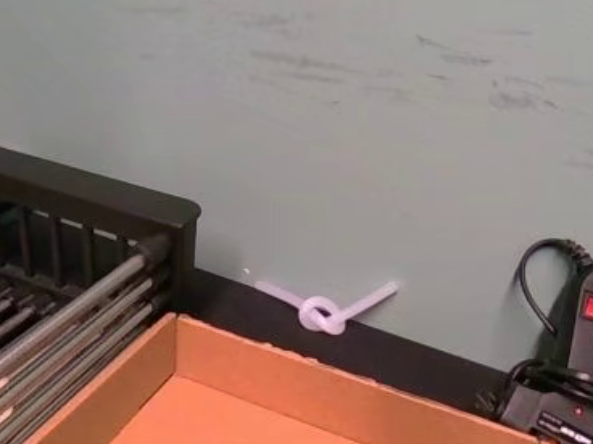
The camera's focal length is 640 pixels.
(1) Given the point at (260, 190) and the point at (572, 399), return the one closer to the camera.
Solution: the point at (572, 399)
(2) The point at (566, 324) or the point at (120, 89): which one is nearer the camera?
Solution: the point at (566, 324)
(3) What is the depth value of the black glue gun at (585, 380)? Round it.
Solution: approximately 30 cm
(4) Which one is more distant from the lens: the point at (587, 343) or the point at (153, 171)?
Solution: the point at (153, 171)
